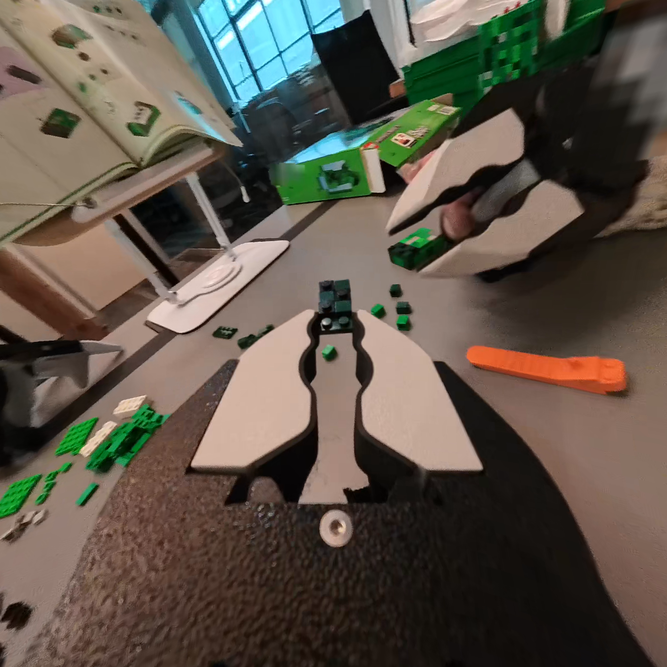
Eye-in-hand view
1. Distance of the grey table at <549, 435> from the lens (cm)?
Roughly 14 centimetres
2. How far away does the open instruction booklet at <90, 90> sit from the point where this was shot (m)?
Roughly 0.29 metres
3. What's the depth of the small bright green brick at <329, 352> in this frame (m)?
Roughly 0.23 metres
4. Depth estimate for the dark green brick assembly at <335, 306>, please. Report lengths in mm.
Roughly 134 millimetres
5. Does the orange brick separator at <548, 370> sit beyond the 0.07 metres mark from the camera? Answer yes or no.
Yes
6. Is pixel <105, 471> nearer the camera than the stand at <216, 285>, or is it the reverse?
Pixel <105, 471>
